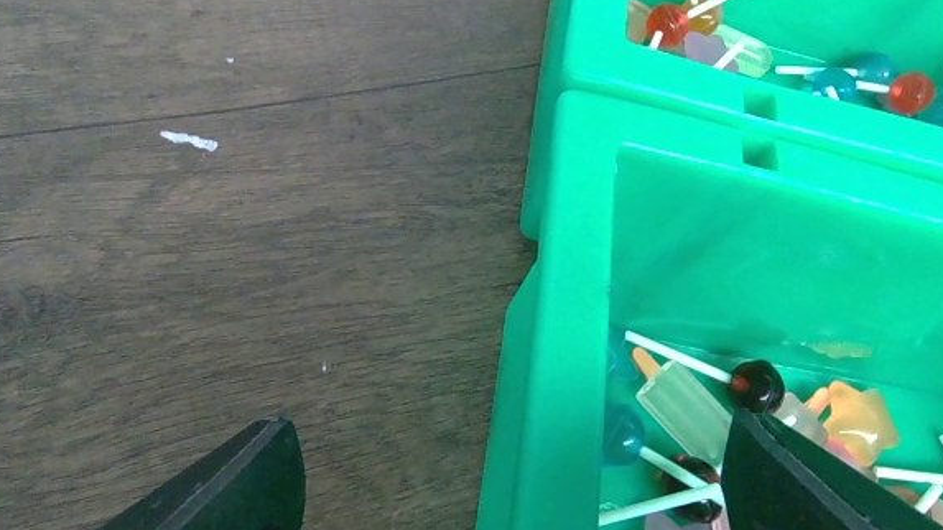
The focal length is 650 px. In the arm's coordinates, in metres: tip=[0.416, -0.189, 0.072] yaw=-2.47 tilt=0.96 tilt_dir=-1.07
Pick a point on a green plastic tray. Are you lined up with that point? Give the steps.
Green plastic tray: at (718, 239)
Going straight down, the gripper lands at: (514, 456)
Offset right in the image ≈ 0.040 m
Offset up in the image ≈ 0.041 m
Image right, in the arm's axes = (cos(yaw), sin(yaw)) = (cos(-2.47), sin(-2.47)) = (-0.783, -0.622)
Image up, in the arm's axes = (-sin(yaw), cos(yaw)) = (0.622, -0.783)
Move = offset right × image right + offset up × image up = 0.040 × (-0.783, -0.622) + 0.041 × (0.622, -0.783) = (-0.006, -0.057) m
Target = tip + move = (0.416, -0.189) + (-0.006, -0.057) = (0.410, -0.246) m
Length of the move = √((-0.006)² + (-0.057)²) = 0.057 m
Lined up (within 0.02 m)? 0.057 ≥ 0.02, so no
